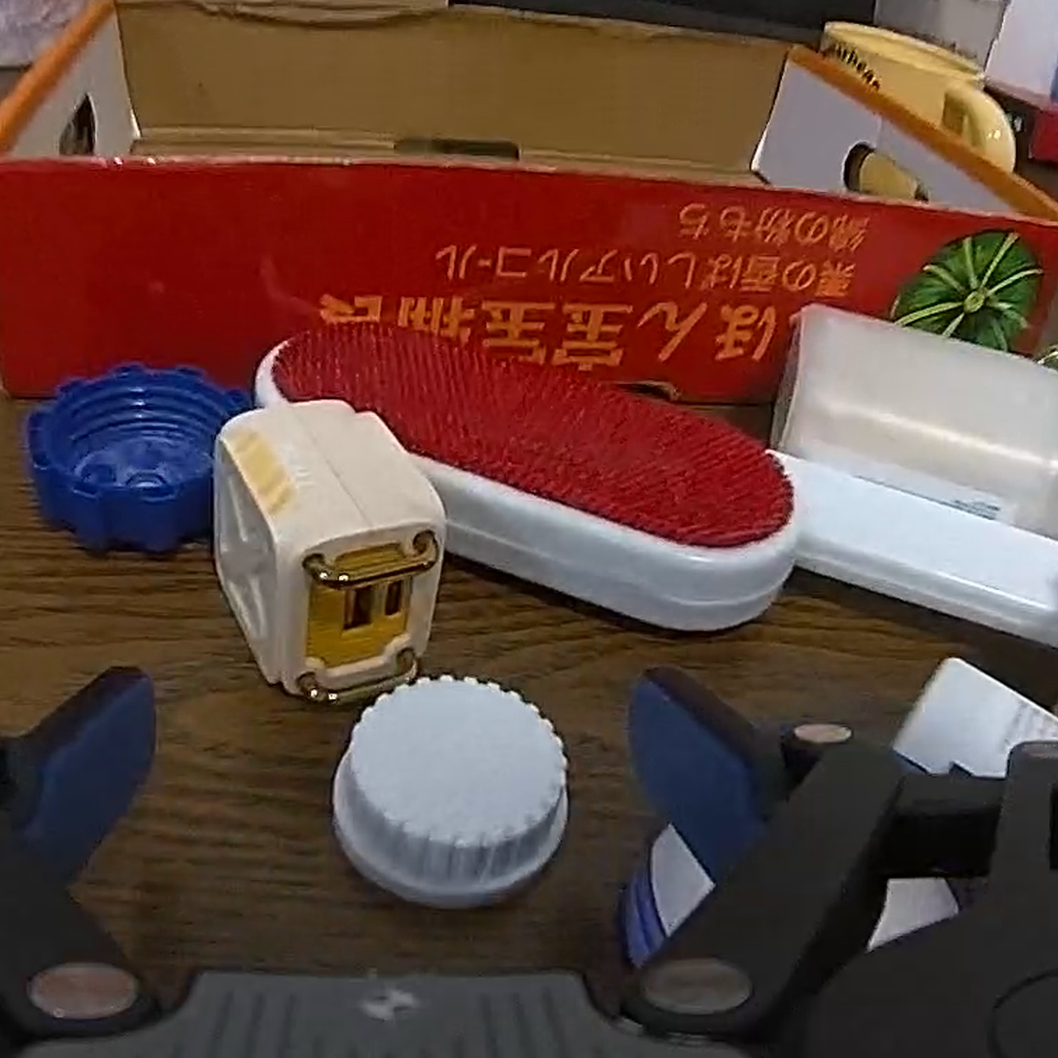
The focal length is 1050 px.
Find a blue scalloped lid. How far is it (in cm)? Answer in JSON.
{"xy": [122, 456], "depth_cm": 22.4}
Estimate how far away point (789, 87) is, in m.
0.47
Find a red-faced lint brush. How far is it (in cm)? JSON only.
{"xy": [540, 477], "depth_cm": 21.8}
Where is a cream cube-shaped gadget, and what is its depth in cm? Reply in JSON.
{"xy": [327, 565], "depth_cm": 17.9}
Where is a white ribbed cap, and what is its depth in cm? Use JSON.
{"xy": [450, 812], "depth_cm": 16.0}
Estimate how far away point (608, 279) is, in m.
0.27
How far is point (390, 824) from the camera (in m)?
0.16
